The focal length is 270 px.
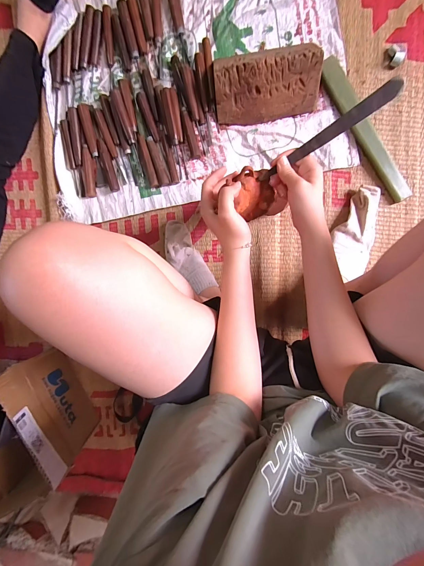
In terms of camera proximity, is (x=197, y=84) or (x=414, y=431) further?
(x=197, y=84)

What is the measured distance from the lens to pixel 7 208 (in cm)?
65.3

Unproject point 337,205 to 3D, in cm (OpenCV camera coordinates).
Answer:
(27.6, -16.9, 59.5)

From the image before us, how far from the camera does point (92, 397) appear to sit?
697 mm

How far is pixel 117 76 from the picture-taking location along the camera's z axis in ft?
1.953

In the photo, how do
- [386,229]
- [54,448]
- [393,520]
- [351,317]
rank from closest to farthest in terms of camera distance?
1. [393,520]
2. [351,317]
3. [54,448]
4. [386,229]

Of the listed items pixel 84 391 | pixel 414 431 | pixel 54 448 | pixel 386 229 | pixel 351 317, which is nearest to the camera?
pixel 414 431

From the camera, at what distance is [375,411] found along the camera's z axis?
0.925 feet

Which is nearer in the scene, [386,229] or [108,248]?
[108,248]

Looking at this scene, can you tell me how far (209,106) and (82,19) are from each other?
33.0 centimetres

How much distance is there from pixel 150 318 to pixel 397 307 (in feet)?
1.055

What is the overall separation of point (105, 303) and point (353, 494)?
258 mm

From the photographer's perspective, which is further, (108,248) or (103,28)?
(103,28)

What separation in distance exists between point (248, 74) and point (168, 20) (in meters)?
0.229

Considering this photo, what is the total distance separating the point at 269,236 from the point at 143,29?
1.688 ft

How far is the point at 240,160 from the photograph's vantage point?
0.598 metres

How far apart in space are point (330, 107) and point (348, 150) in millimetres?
96

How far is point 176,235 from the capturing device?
2.000 ft

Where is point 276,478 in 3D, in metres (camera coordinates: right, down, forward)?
(0.051, 0.155, 0.214)

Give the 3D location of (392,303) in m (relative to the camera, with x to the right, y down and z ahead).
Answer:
(0.243, 0.028, 0.363)

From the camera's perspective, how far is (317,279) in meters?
0.386

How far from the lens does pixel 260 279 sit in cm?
61.5

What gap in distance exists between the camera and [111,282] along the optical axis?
0.898 ft
